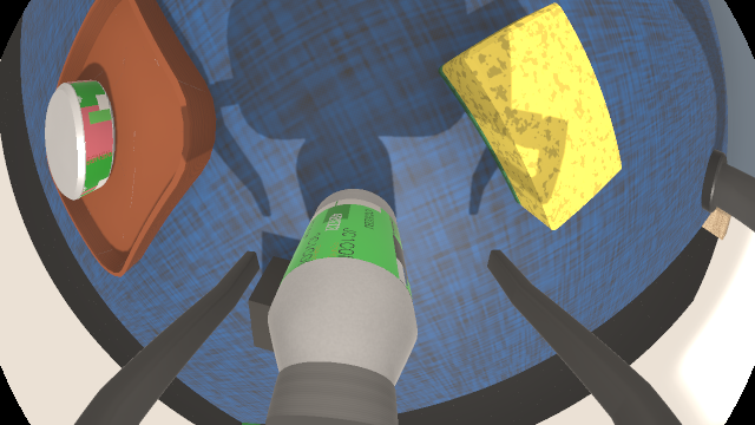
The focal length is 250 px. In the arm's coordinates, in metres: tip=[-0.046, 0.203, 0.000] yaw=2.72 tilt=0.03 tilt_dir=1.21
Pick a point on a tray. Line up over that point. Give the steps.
Tray: pixel (139, 126)
Going straight down, the gripper lands at: (373, 244)
Error right in the image ≈ -0.147 m
Error up in the image ≈ 0.070 m
Image right, in the arm's axes = (cos(yaw), sin(yaw)) = (cos(2.72), sin(2.72)) = (-0.912, 0.409)
Image up, in the arm's axes = (-sin(yaw), cos(yaw)) = (-0.409, -0.912)
Move = error right · image right + error up · image up = -0.147 · (-0.912, 0.409) + 0.070 · (-0.409, -0.912) = (0.105, -0.124) m
Target = tip + move = (-0.046, 0.203) + (0.105, -0.124) = (0.059, 0.079) m
Distance to move = √(0.105² + (-0.124)²) = 0.162 m
Lined up already (within 0.02 m)? 0.162 ≥ 0.02, so no
